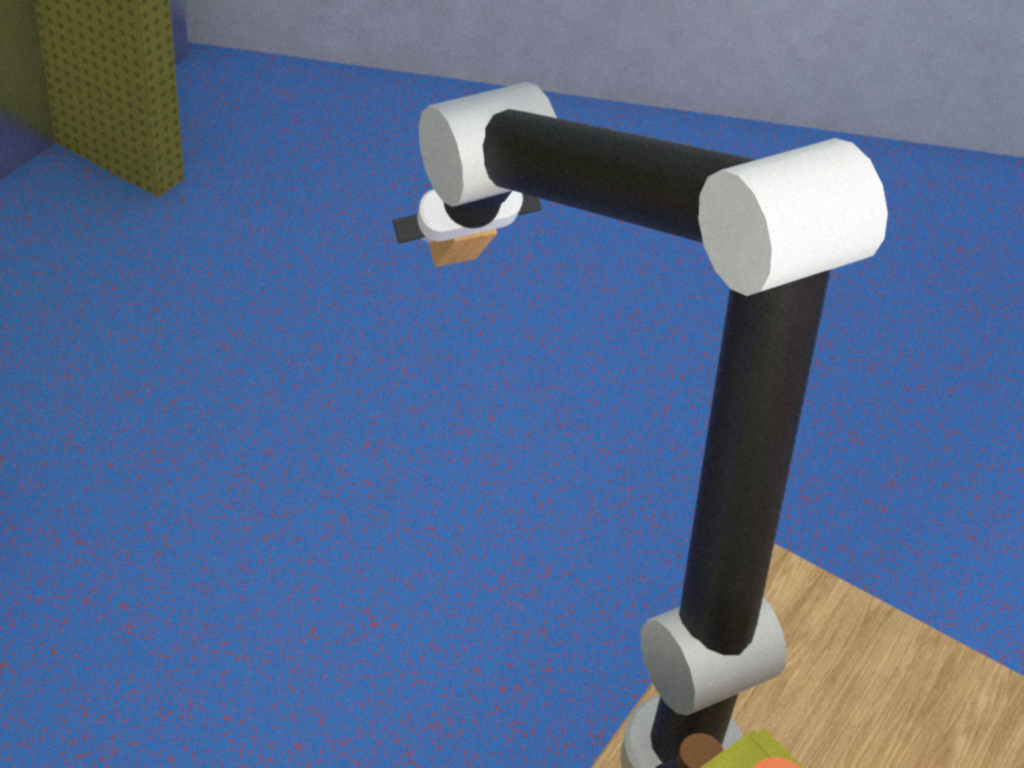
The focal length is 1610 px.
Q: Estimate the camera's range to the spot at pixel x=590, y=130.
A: 1.07 metres.
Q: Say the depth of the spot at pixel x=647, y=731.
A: 1.29 metres.
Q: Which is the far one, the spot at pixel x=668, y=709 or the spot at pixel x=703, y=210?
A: The spot at pixel x=668, y=709.
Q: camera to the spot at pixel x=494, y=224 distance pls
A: 1.33 metres.
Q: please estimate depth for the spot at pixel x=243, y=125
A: 3.36 metres.
